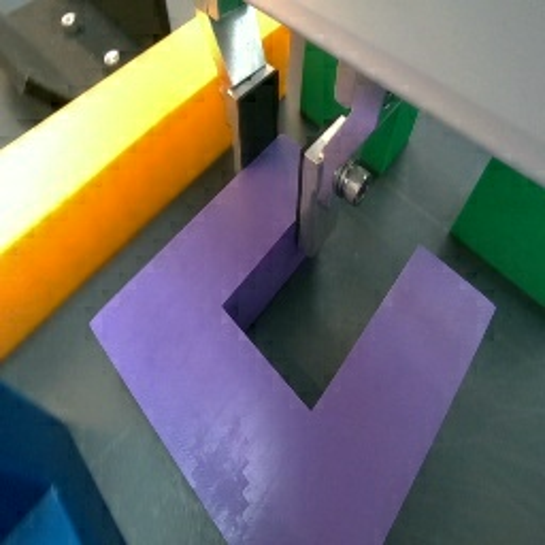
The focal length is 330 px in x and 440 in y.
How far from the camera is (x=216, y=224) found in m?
0.14

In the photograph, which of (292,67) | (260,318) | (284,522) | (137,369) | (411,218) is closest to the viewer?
(284,522)

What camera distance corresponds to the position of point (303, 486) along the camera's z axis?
0.322ft

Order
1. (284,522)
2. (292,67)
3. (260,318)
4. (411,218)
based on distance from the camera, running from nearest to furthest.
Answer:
(284,522) → (260,318) → (411,218) → (292,67)

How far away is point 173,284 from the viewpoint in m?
0.13

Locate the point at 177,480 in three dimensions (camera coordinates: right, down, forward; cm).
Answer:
(-3.3, 5.7, 12.1)

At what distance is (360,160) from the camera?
18.7cm

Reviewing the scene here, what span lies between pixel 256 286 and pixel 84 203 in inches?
2.96

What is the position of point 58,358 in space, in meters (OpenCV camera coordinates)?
(-0.088, 0.028, 0.139)

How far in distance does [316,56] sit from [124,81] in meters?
0.10

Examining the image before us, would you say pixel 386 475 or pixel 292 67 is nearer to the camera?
pixel 386 475

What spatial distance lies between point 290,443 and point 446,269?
8.2 cm

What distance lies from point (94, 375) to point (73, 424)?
0.61 inches

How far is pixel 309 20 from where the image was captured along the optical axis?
75mm

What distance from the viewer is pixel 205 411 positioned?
10.8 cm

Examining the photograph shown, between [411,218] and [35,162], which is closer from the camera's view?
[35,162]

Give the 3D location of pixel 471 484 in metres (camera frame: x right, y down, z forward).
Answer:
(0.076, 0.059, 0.122)

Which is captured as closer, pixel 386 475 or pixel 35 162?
pixel 386 475

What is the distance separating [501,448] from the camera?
127 mm

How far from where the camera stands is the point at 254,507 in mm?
96

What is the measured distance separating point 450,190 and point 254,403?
14.2 cm

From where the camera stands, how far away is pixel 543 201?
0.427 feet

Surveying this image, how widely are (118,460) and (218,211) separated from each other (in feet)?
0.28
